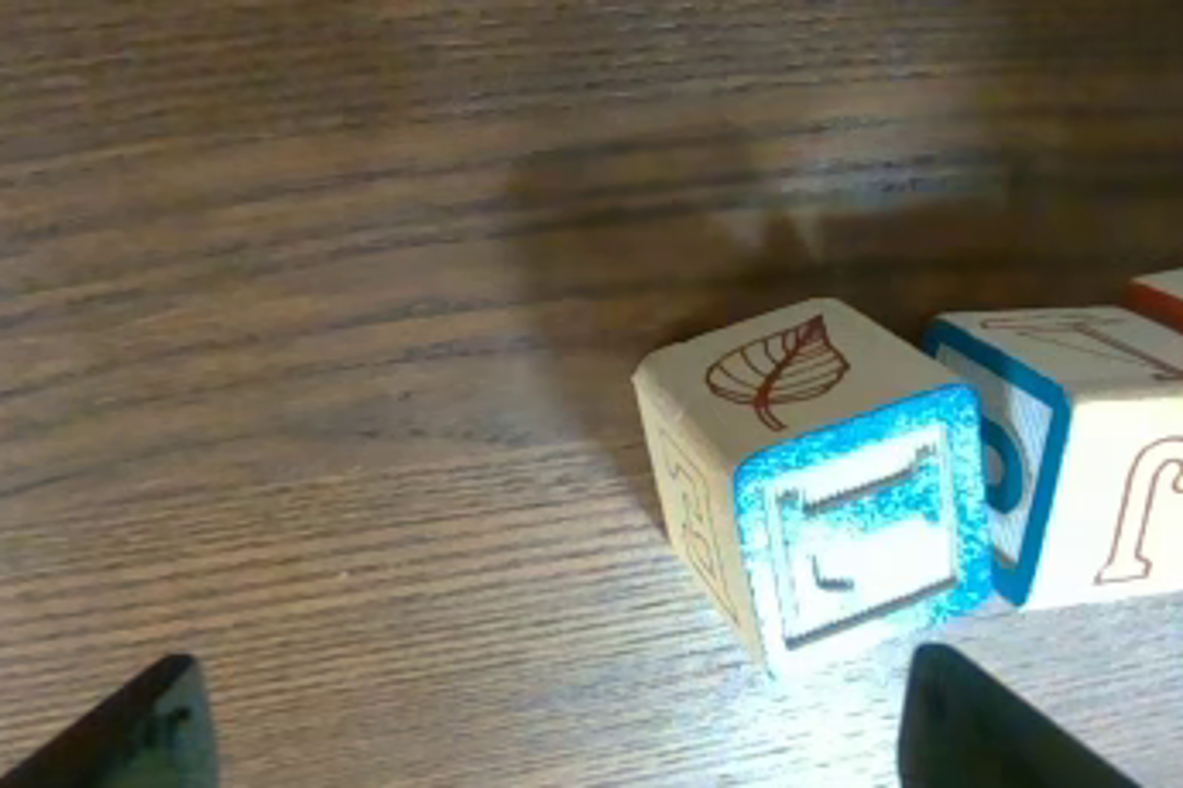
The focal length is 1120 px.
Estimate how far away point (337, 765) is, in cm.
15.2
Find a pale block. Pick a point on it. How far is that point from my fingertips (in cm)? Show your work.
Where the fingertips would meet: at (554, 711), depth ≈ 9.5 cm
Pale block: at (810, 419), depth ≈ 12.1 cm
Ahead = object depth - fingertip depth = 12.1 - 9.5 = 2.6 cm
Right of the fingertips ≈ 2.8 cm
Down from the fingertips ≈ -2.3 cm
Total distance = √(ahead² + right² + down²) = √(2.6² + 2.8² + (-2.3)²) = 4.5 cm
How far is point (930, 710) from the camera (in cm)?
8.7
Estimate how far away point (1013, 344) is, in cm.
14.1
